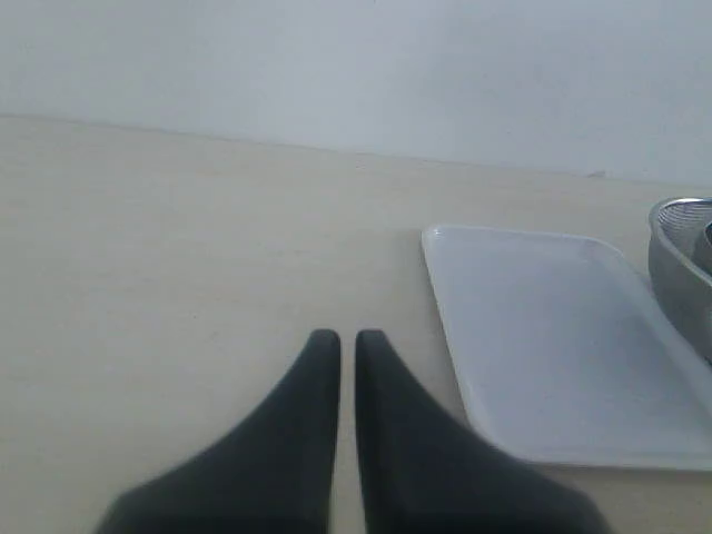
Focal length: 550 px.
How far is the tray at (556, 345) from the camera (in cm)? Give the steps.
True size ≈ 19.9 cm
Edges: (446, 342), (698, 354)
Size in pixels = √((698 - 446)² + (354 - 342)²) = 252 px
Distance = focal length × true size / size in pixels = 550 × 19.9 / 252 = 43.4 cm
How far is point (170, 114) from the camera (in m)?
0.622
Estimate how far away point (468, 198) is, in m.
0.595
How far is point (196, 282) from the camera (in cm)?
41.3
